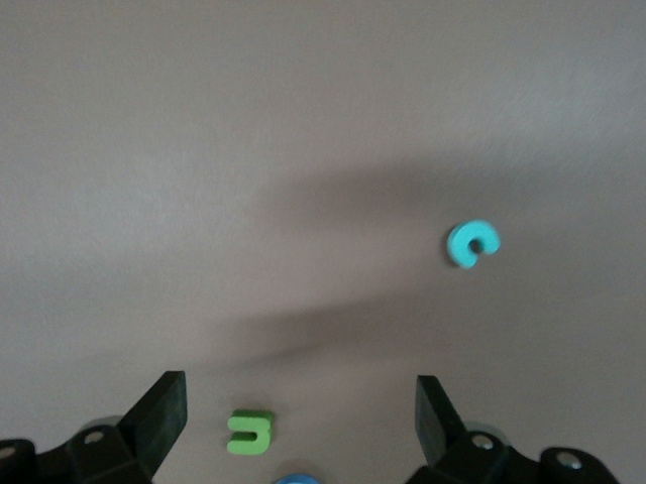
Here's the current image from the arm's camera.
I want the one farther from the camera, pixel (549, 452) or pixel (126, 222).
=> pixel (126, 222)
Range to pixel (452, 230)?
=> ~216 millimeters
Depth ordering question: pixel (349, 189) in front of pixel (554, 470) relative to the camera? Reply YES or NO.
=> NO
Quick one: depth of pixel (159, 210)?
=> ~210 millimeters
What's the range from the camera to pixel (383, 121)?
=> ~208 millimeters
I'm wondering how far pixel (452, 230) is from pixel (554, 470).
=> ~140 millimeters
how far pixel (126, 222) from pixel (349, 189)
=> ~122 millimeters
